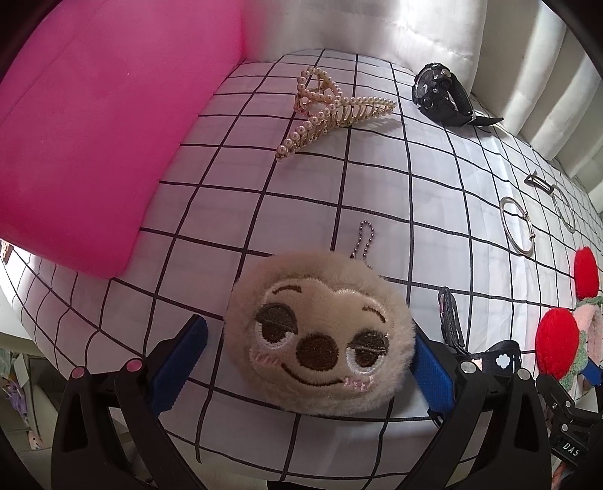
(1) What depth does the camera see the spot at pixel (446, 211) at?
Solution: It's 13.5 centimetres away.
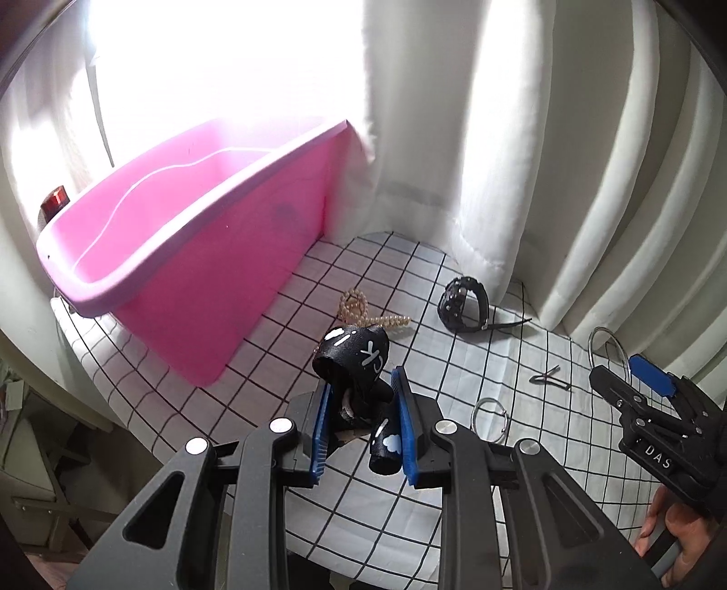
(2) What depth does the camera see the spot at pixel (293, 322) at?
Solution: It's 32.2 centimetres away.
